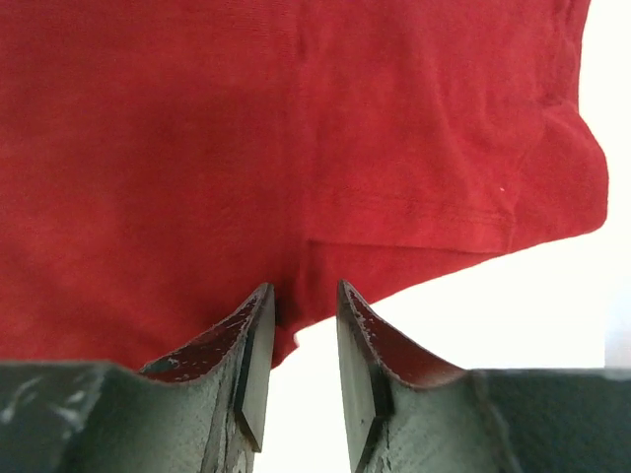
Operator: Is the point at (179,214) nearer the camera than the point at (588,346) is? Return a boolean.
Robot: true
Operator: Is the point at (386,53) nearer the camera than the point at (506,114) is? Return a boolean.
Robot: true
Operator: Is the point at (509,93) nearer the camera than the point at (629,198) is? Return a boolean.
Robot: true
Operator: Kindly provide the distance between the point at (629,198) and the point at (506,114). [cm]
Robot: The estimated distance from the point at (506,114) to the point at (629,198) is 18.9 cm.
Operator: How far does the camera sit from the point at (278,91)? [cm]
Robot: The range from the camera to the point at (278,91) is 14.8 cm.
